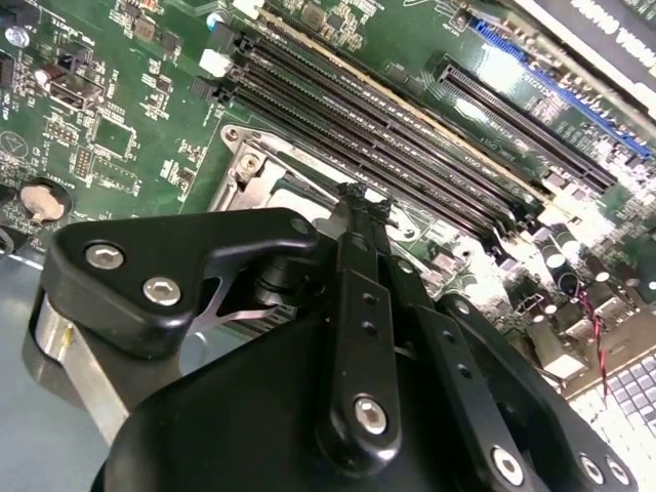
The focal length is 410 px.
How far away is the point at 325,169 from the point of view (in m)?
0.181

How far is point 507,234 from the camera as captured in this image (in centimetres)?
18.1

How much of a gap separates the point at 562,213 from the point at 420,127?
0.079 meters

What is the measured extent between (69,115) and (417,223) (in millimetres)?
164

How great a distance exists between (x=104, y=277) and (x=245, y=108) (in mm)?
112

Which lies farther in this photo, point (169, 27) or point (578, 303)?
point (578, 303)

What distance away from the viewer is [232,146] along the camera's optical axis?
0.176 m

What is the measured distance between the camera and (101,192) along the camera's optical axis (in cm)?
19.7

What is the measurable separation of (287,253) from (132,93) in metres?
0.114

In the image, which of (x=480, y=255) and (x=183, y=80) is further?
(x=480, y=255)

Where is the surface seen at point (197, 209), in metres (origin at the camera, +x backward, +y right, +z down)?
(-0.199, -0.063, -0.017)

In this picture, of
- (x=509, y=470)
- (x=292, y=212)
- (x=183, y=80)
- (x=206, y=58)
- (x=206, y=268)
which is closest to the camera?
(x=509, y=470)

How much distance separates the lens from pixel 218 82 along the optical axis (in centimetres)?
15.1

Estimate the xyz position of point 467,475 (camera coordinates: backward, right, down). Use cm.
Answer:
(-6.3, 2.2, 3.6)

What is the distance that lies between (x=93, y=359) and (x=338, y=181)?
0.134 meters

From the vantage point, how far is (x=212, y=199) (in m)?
0.194

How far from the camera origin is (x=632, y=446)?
177 millimetres

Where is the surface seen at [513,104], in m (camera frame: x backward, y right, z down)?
(-0.154, 0.071, -0.053)

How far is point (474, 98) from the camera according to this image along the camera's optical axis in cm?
15.0

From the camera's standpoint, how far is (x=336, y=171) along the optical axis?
0.594 ft

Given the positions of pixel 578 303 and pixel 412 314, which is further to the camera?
pixel 578 303

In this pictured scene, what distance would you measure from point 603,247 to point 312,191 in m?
0.145

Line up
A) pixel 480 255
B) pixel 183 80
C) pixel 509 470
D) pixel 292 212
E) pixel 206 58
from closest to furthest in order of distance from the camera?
1. pixel 509 470
2. pixel 292 212
3. pixel 206 58
4. pixel 183 80
5. pixel 480 255
